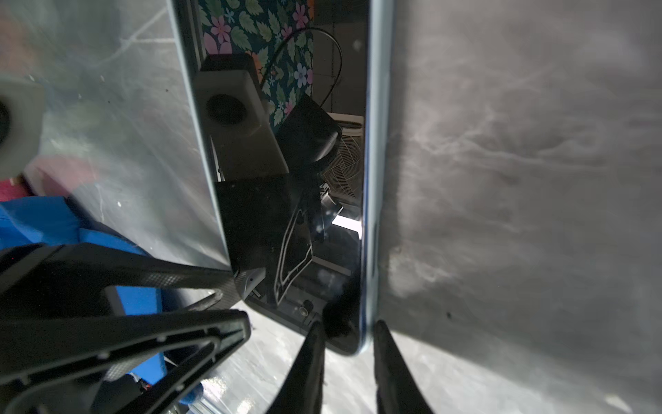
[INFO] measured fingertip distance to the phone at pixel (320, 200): 5.1 centimetres
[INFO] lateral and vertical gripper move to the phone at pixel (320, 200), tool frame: 0.8 centimetres left and 4.7 centimetres up
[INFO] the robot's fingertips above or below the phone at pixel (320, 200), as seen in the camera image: below
